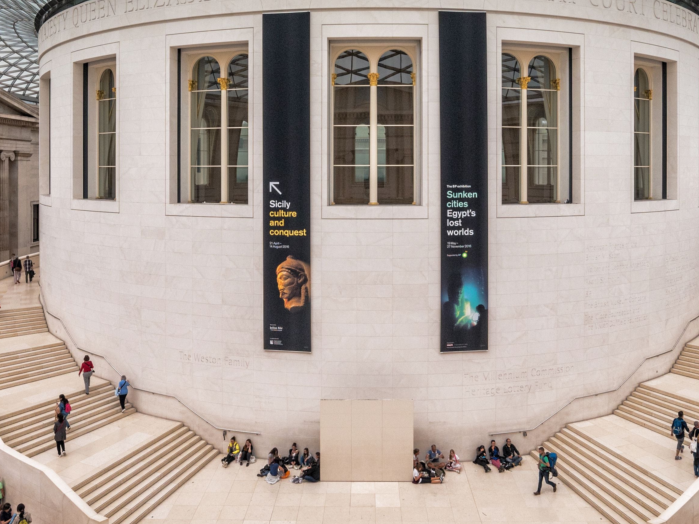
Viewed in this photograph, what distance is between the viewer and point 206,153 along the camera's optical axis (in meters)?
21.8

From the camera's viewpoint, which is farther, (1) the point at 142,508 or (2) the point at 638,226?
(2) the point at 638,226

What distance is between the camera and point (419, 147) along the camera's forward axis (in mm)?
19325

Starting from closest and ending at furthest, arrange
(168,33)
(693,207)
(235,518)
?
1. (235,518)
2. (168,33)
3. (693,207)

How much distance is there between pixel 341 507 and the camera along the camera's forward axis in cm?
1792

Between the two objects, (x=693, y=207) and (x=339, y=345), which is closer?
(x=339, y=345)

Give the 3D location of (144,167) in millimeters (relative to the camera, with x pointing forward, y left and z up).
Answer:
(21591, 7289, 3544)

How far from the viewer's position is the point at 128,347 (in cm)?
2293

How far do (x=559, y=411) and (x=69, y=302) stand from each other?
19.3 m

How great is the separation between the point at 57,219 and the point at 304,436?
547 inches

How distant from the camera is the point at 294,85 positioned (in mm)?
18956

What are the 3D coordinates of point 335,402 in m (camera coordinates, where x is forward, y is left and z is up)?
(19.41, 0.36, -4.17)

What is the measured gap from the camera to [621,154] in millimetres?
20920

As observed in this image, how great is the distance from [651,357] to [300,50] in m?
17.2

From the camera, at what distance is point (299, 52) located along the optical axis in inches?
739

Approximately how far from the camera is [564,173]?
2081 cm

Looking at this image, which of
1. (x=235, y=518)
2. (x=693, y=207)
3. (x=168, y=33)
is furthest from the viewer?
(x=693, y=207)

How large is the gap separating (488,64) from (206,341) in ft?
43.9

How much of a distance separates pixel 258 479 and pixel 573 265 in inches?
486

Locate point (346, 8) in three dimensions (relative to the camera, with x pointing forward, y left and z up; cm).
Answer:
(1870, 7, 846)

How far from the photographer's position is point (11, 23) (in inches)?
1491

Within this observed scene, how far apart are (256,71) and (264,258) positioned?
629 centimetres
